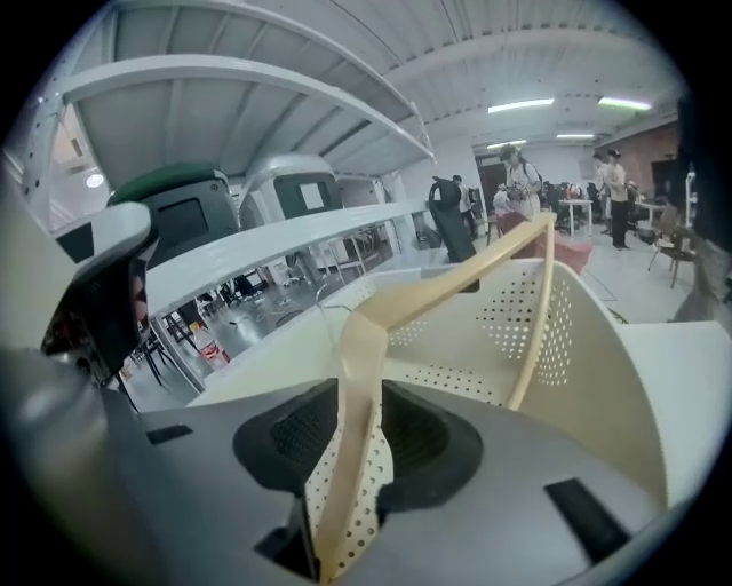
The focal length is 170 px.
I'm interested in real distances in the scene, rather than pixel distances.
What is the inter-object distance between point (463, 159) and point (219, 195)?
520.8cm

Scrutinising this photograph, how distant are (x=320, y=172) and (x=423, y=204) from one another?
567 mm

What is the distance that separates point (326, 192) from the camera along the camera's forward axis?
504mm

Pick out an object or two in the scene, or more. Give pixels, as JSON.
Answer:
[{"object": "container wall", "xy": [572, 342]}, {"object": "hanger", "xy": [458, 282]}]

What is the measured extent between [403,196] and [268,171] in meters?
1.580

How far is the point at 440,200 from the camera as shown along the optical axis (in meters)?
0.770

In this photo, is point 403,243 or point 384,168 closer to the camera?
point 384,168

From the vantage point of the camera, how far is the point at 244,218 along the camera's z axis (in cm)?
41.4

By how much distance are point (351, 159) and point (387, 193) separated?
0.752 meters

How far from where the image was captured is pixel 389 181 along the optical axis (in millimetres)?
1503

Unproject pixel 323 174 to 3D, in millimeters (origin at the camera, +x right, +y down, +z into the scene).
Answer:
(-137, -395, 482)

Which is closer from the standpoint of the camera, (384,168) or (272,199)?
(272,199)

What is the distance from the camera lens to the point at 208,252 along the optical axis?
0.176 m

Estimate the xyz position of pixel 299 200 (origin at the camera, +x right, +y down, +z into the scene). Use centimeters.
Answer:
(-19.1, -27.6, 44.2)

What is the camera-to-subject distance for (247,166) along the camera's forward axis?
0.583 meters

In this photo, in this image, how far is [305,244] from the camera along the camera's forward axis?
30.4 centimetres

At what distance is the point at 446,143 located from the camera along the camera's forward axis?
3.231m

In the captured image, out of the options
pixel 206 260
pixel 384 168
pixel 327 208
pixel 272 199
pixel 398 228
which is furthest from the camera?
pixel 398 228
